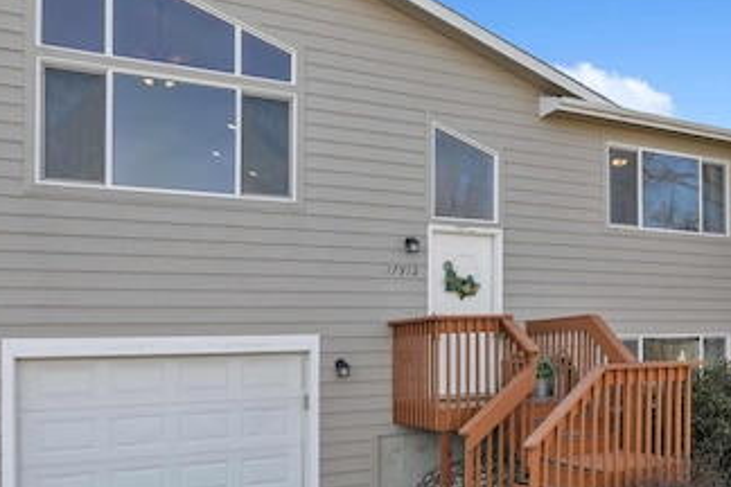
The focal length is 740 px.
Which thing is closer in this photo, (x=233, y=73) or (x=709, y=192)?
(x=233, y=73)

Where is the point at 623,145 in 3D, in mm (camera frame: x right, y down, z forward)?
(3237, -1227, 9088)

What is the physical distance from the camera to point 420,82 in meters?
8.07

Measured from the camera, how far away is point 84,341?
6576 millimetres

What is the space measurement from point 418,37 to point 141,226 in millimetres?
3474

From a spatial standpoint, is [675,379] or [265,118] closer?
[675,379]

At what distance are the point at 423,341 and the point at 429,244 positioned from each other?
1.28 m

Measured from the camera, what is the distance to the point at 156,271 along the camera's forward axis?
22.5 feet

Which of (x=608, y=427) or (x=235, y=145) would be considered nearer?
(x=608, y=427)

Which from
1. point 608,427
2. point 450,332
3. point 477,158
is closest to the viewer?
point 608,427

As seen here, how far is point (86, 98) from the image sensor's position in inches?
272

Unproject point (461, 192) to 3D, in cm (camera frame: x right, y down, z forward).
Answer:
(107, -54, 818)

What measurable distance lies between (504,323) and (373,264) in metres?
1.52

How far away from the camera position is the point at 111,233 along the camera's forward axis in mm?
6753

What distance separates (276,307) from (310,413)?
107 cm

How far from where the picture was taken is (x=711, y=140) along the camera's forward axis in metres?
9.52

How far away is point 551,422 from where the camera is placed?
560 centimetres

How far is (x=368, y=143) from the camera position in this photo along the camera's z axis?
7731 millimetres

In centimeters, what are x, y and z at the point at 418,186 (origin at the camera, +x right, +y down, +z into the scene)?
(58, -59, 788)

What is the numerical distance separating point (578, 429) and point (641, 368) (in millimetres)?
738

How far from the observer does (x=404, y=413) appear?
7239 mm

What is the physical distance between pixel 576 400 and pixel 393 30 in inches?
172

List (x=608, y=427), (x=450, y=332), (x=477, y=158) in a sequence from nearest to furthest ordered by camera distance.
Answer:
1. (x=608, y=427)
2. (x=450, y=332)
3. (x=477, y=158)
